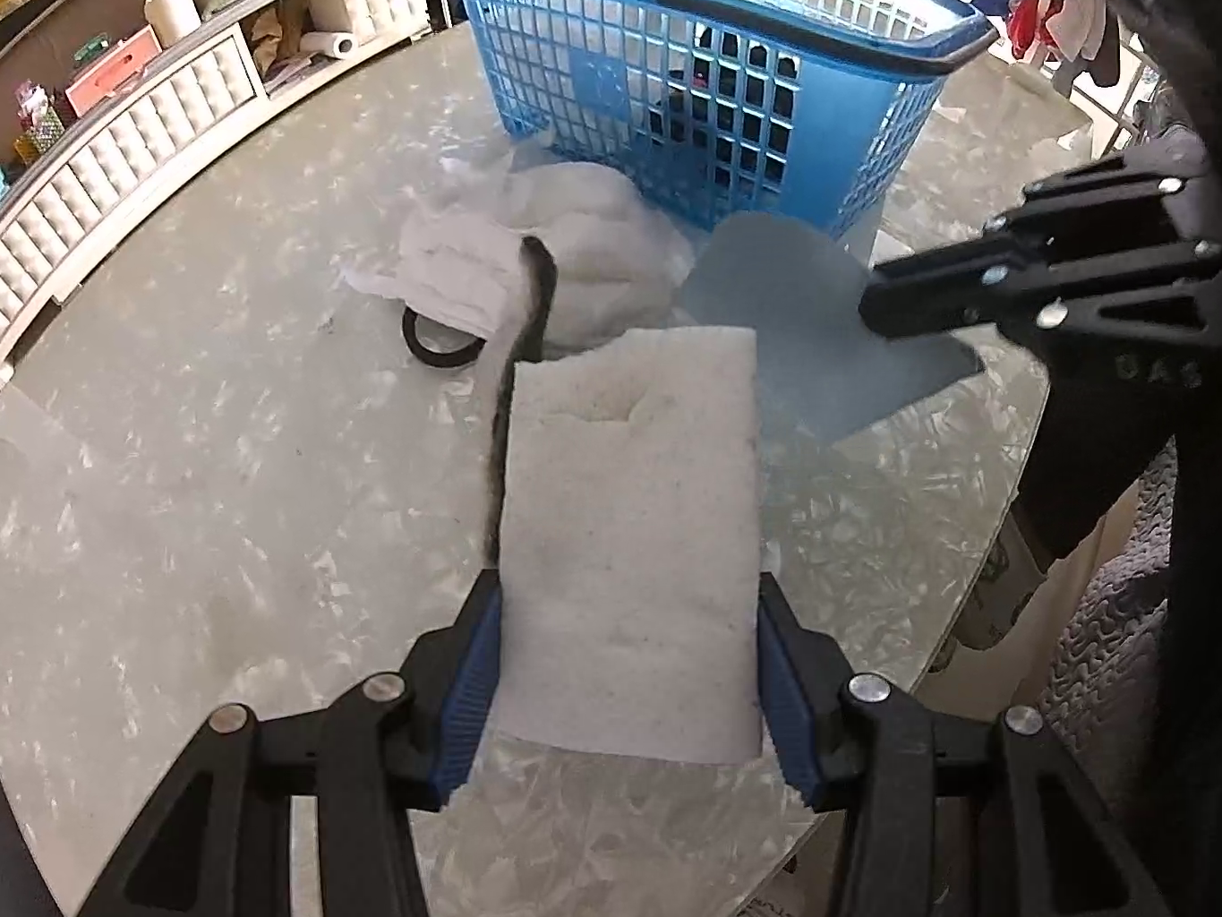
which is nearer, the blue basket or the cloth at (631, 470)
The cloth is nearer.
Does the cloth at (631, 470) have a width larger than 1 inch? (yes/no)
Yes
